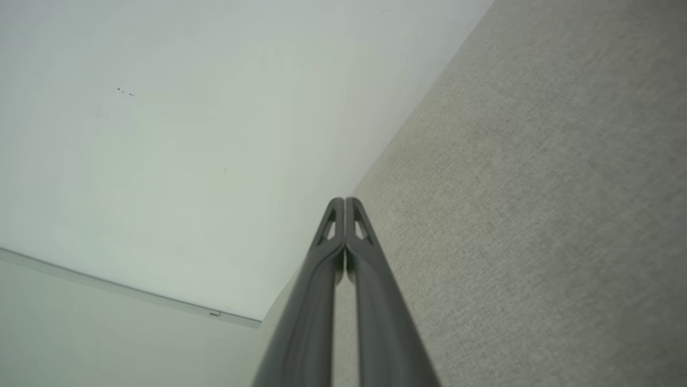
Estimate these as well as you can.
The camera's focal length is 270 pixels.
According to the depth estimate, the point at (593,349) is 0.115m from the camera.
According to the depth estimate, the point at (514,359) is 0.141m from the camera.
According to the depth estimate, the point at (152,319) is 0.903m from the camera.
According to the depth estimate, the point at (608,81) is 0.155m from the camera.
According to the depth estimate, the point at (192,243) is 0.808m from the camera.
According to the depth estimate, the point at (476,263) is 0.185m from the camera.
